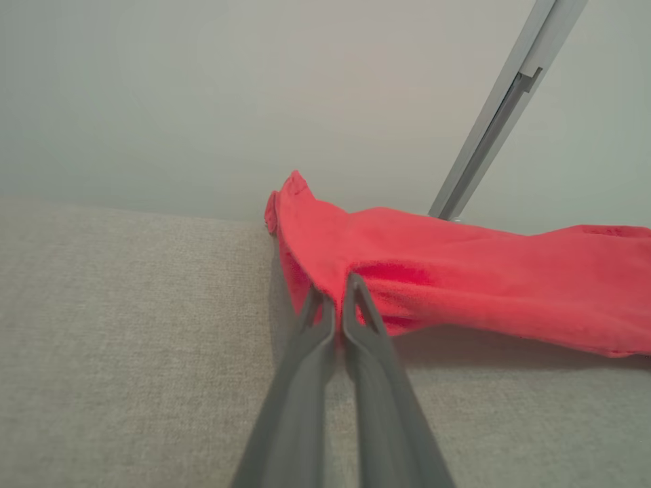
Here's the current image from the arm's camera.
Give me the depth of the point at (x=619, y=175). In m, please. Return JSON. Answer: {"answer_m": 0.614}
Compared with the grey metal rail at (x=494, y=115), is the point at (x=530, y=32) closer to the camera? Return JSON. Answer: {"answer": true}
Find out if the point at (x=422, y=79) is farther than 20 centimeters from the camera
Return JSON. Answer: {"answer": true}
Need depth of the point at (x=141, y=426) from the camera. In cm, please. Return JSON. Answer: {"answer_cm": 12.3}
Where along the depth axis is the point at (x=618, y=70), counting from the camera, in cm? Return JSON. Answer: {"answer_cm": 48.5}
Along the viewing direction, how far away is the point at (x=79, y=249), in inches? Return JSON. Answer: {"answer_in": 7.5}
